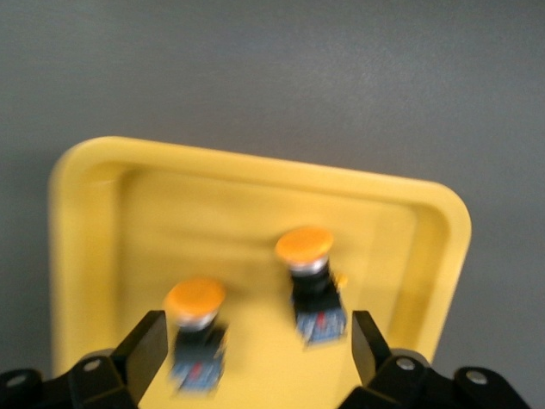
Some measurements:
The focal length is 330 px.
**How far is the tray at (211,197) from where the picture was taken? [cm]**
23.4

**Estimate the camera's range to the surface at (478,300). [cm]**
26.6

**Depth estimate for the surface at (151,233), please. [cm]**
23.9

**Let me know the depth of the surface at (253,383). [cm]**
27.7

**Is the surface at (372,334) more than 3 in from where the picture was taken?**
Yep

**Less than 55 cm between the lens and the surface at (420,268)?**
Yep

